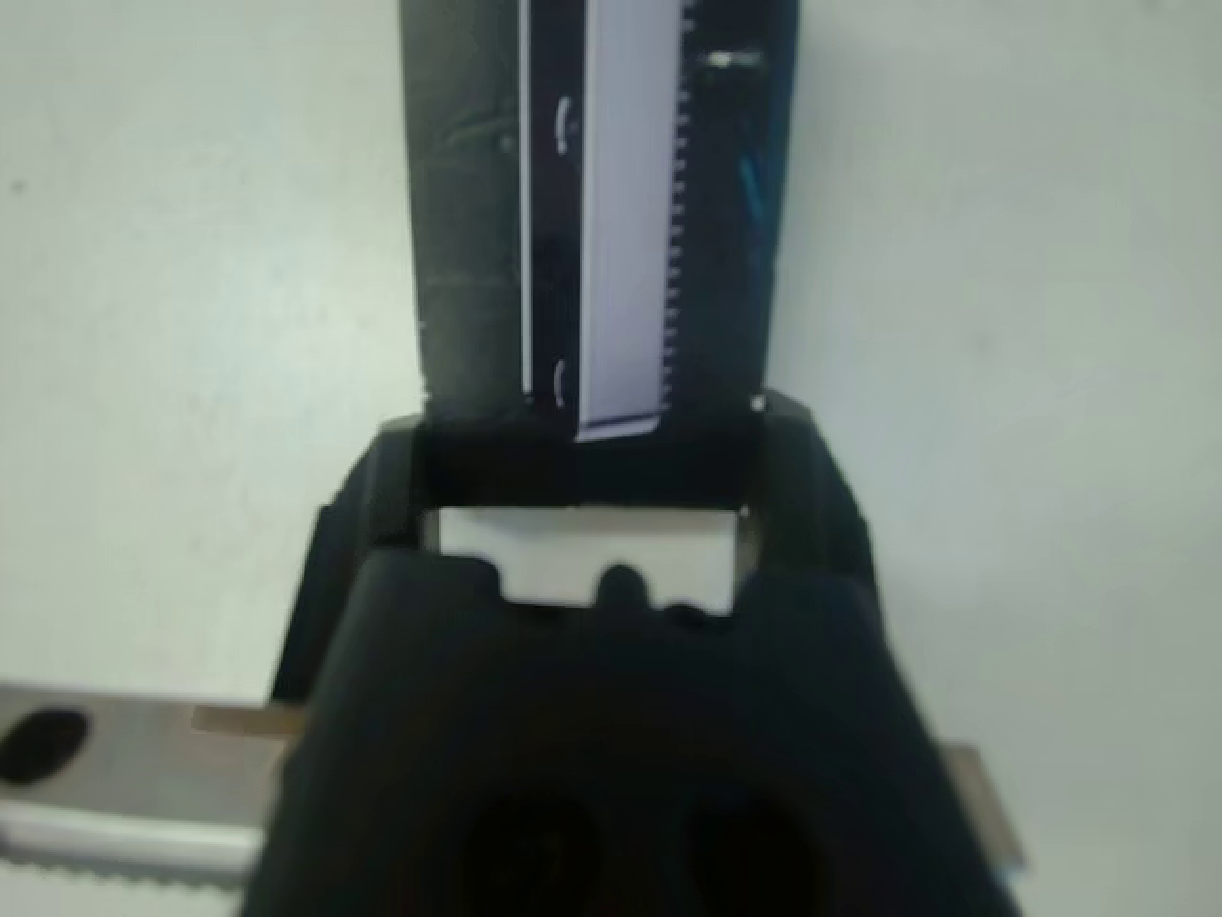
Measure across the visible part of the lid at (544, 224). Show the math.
Actual size ≈ 5.7 cm
Edge pixels: (413, 224), (778, 224)
Apparent size = 778 - 413 = 365 px
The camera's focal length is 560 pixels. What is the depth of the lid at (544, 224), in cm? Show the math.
Depth = focal length * actual size / apparent size = 560 * 5.7 / 365 = 8.7 cm
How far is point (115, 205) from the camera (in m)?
0.138
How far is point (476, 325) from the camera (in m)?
0.092
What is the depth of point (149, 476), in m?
0.135
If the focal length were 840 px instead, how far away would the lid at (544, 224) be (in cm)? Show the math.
Depth = focal length * actual size / apparent size = 840 * 5.7 / 365 = 13.1 cm
